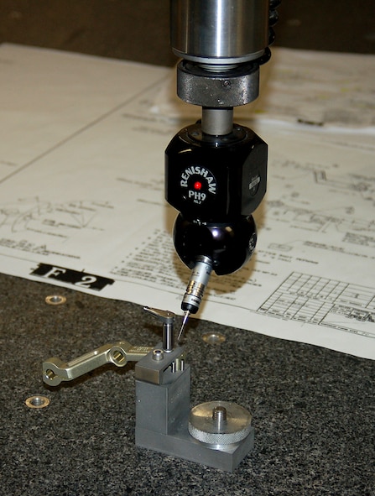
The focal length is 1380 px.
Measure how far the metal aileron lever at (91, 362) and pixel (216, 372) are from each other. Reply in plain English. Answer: The straight-line distance between the metal aileron lever at (91, 362) and pixel (216, 372) is 5.8 inches.
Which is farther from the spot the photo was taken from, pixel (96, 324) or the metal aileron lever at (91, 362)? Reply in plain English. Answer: Of pixel (96, 324) and the metal aileron lever at (91, 362), the more remote from the camera is pixel (96, 324).
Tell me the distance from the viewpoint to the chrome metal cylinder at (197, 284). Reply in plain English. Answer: From the viewpoint of this photo, the chrome metal cylinder at (197, 284) is 35.8 inches away.
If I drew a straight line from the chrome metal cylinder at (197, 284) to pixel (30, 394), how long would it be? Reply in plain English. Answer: The real-world distance between the chrome metal cylinder at (197, 284) and pixel (30, 394) is approximately 7.1 inches.
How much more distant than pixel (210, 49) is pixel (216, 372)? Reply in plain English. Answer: The extra depth of pixel (216, 372) over pixel (210, 49) is 7.1 inches.
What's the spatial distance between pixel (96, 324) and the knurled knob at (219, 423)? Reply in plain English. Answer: The estimated distance from the knurled knob at (219, 423) to pixel (96, 324) is 8.1 inches.
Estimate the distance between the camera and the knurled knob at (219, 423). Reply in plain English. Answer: The knurled knob at (219, 423) has a depth from the camera of 37.0 inches.
